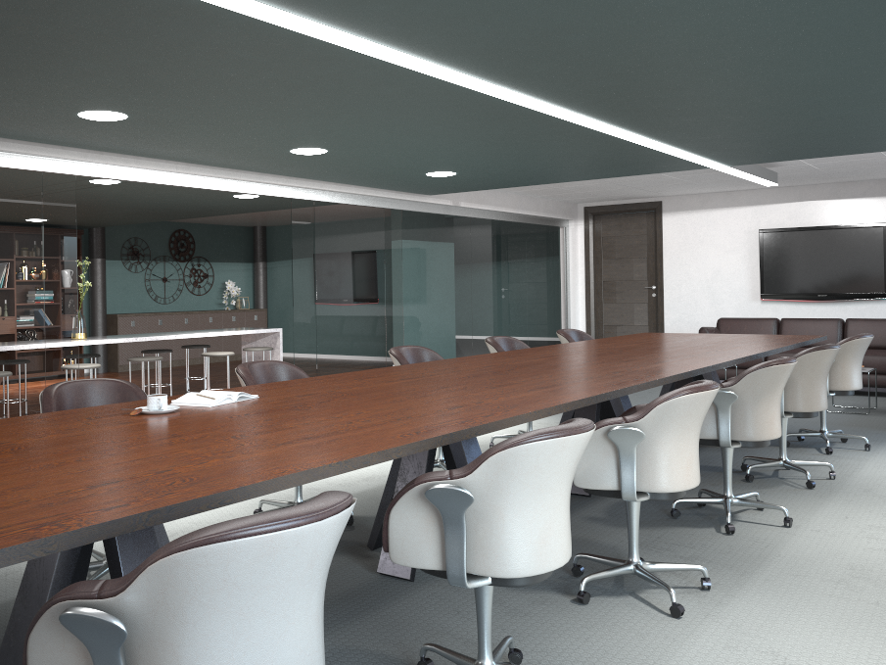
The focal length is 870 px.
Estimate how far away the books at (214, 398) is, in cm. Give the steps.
Edges: (176, 398), (257, 398)
True size: about 29.4 cm
Apparent size = 257 - 176 = 81 px
Depth = focal length * true size / apparent size = 870 * 29.4 / 81 = 315.8 cm
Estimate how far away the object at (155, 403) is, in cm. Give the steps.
Edges: (135, 407), (179, 407)
True size: about 14.5 cm
Apparent size = 179 - 135 = 44 px
Depth = focal length * true size / apparent size = 870 * 14.5 / 44 = 286.7 cm
